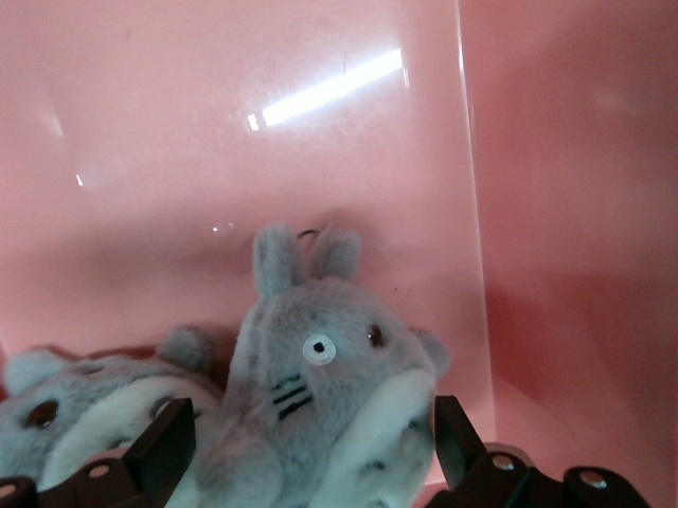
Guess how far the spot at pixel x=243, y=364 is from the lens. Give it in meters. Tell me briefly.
The spot at pixel x=243, y=364 sits about 0.141 metres away.
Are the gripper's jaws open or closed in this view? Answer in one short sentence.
The gripper's jaws are open.
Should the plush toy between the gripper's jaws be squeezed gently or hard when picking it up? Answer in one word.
Gently
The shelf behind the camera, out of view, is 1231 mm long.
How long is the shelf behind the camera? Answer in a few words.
1231 mm
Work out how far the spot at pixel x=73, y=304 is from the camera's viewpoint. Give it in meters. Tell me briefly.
Its depth is about 0.179 metres.
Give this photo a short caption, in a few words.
Soft toys in a pink bin
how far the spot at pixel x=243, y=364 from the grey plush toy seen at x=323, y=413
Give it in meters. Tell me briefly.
Estimated: 0.034 metres.
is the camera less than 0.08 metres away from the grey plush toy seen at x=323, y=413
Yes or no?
no
